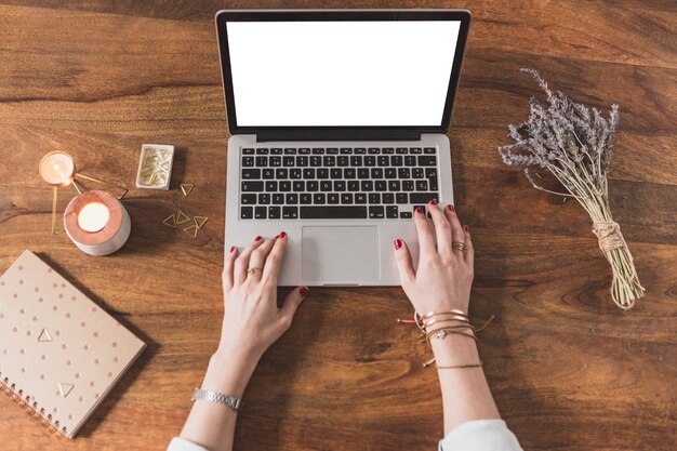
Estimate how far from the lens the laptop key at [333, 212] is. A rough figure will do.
~115 centimeters
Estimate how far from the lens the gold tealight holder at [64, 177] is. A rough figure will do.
~113 centimeters
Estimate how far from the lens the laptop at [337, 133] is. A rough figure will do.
~117 centimeters
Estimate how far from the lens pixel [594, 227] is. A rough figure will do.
~114 centimeters
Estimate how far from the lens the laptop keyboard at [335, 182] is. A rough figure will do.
~116 centimeters
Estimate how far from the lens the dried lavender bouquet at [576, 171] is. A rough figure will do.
~115 centimeters
